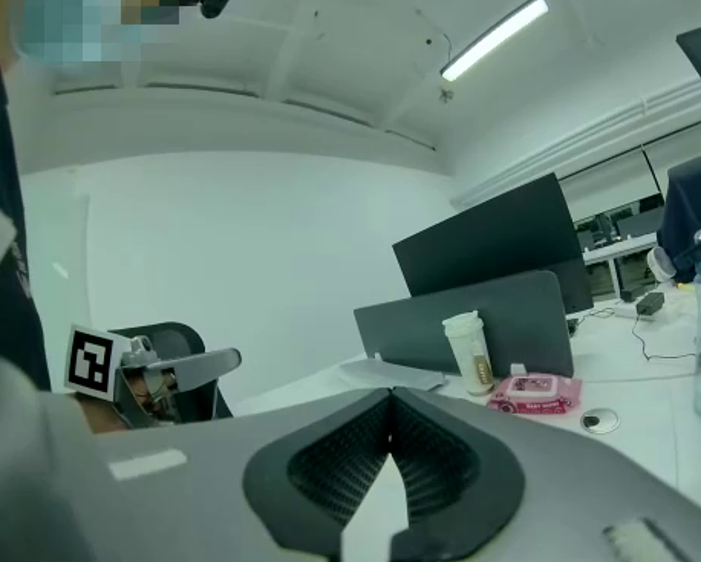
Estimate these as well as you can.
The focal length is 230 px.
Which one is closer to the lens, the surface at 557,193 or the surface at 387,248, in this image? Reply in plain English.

For the surface at 557,193 versus the surface at 387,248, closer to the camera is the surface at 557,193.

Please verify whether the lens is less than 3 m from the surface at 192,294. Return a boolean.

true

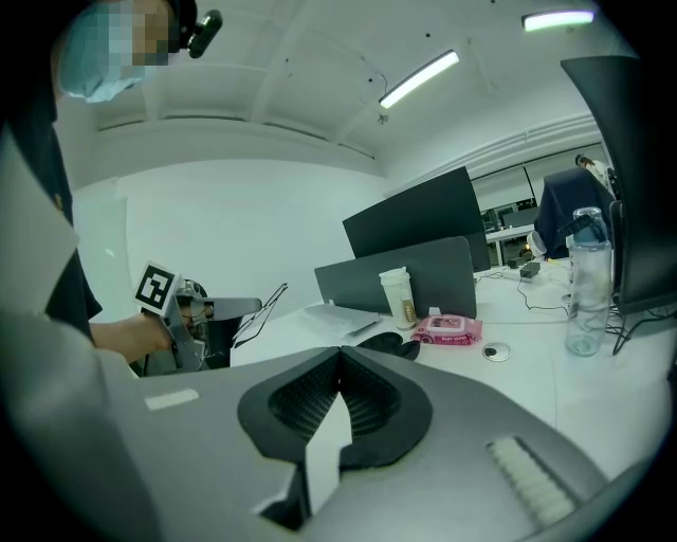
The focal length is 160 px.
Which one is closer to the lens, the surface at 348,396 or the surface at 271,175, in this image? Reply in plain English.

For the surface at 348,396 versus the surface at 271,175, closer to the camera is the surface at 348,396.

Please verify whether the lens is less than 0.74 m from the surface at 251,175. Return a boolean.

false

